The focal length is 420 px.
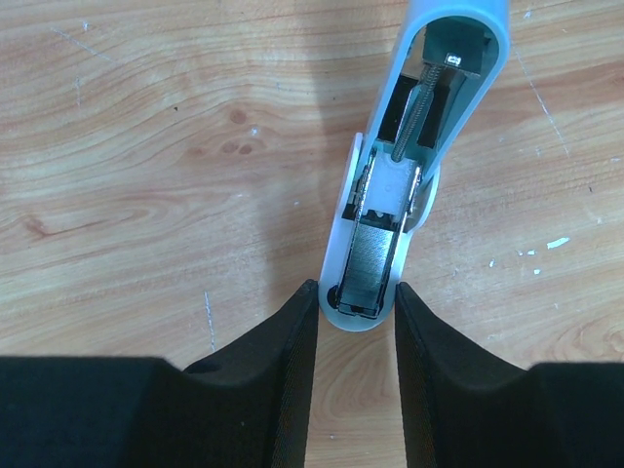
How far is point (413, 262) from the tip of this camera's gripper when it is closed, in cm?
2.4

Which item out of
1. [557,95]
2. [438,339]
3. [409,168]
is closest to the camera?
[438,339]

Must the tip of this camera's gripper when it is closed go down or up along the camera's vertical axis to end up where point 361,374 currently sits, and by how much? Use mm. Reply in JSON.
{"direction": "down", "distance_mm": 33}

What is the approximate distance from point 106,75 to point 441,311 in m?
0.143

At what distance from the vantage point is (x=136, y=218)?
0.502 ft

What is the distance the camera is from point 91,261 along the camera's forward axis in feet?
0.508

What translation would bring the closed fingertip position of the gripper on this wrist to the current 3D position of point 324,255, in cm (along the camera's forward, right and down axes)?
(0.4, -1.1, -1.2)

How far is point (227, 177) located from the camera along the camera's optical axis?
0.151 m

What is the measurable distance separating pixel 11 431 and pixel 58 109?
0.143 m

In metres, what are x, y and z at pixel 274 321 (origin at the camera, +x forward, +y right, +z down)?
(0.106, -0.009, 0.022)

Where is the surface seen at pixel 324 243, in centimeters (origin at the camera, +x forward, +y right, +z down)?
(15.2, 0.5, 0.3)

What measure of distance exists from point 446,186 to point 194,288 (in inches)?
3.83

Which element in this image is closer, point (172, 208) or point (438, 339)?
point (438, 339)

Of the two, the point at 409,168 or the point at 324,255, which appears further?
the point at 324,255

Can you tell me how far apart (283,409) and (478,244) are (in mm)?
108

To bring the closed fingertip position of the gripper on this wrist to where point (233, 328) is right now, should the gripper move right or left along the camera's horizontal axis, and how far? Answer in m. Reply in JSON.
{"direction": "left", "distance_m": 0.044}

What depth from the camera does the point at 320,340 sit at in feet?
0.512

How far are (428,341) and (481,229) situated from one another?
76 millimetres

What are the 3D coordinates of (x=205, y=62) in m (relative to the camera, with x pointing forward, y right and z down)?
(0.147, -0.036, -0.058)

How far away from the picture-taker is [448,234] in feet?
0.494

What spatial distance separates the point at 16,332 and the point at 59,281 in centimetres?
2.4

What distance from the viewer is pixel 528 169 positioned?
14.7cm

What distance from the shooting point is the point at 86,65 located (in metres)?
0.148

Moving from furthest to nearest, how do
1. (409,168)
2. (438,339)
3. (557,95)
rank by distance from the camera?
(557,95) > (409,168) > (438,339)

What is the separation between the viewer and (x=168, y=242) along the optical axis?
15.4 cm

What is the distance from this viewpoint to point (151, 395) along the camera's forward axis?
35 mm
